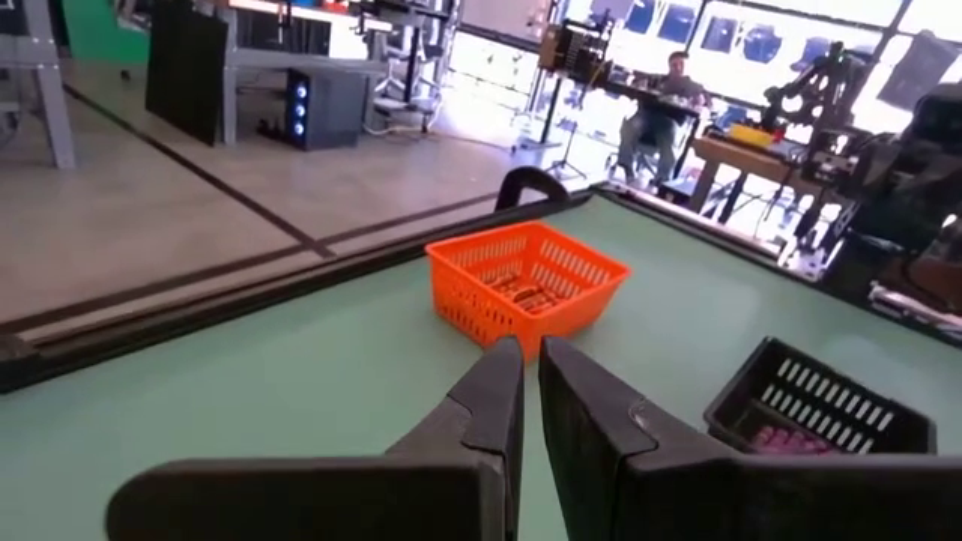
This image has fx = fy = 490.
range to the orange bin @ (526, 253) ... 48.8 cm.
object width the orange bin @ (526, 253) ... 14.6 cm.
